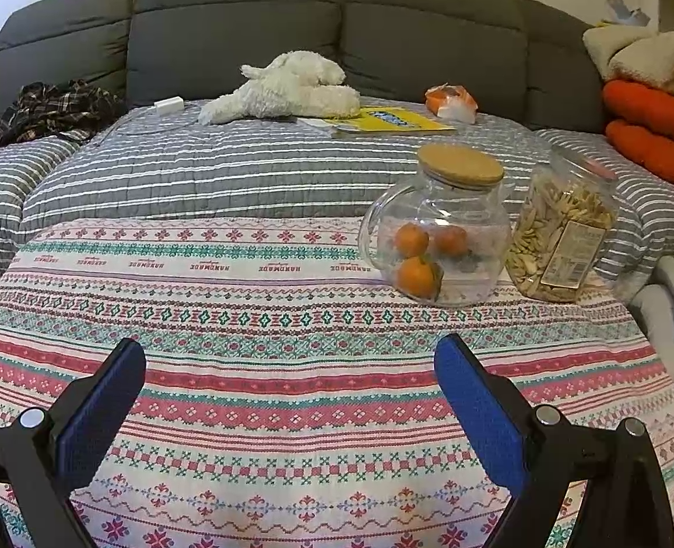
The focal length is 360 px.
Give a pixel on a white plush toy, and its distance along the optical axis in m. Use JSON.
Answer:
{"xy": [286, 92], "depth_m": 0.546}

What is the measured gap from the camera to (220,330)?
0.936 ft

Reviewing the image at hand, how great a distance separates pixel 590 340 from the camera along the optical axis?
0.299 meters

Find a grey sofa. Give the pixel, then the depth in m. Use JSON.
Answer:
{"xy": [239, 20], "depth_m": 0.706}

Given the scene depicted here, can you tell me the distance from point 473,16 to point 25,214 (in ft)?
3.747

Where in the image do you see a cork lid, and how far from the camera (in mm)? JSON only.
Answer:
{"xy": [460, 166], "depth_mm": 289}

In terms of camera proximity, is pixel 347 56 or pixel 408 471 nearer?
pixel 408 471

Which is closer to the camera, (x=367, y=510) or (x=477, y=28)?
(x=367, y=510)

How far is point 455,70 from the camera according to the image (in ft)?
2.626

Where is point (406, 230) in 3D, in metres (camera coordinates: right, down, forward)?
(0.062, -0.038, 0.317)

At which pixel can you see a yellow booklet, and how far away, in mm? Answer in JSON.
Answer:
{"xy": [391, 119], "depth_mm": 612}

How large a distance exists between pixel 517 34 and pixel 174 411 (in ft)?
3.823

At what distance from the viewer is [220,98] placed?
1.888 ft

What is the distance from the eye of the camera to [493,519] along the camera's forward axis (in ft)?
0.563

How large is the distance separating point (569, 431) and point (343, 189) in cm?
39.9

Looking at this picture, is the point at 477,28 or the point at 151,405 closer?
the point at 151,405

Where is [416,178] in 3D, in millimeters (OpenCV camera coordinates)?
(71, -83, 306)

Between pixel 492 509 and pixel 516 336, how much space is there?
0.165 m

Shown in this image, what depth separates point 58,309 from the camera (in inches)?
10.63

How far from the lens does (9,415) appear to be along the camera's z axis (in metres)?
0.176

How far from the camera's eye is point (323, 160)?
17.44 inches

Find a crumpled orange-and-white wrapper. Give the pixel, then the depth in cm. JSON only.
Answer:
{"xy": [452, 100], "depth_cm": 69.8}
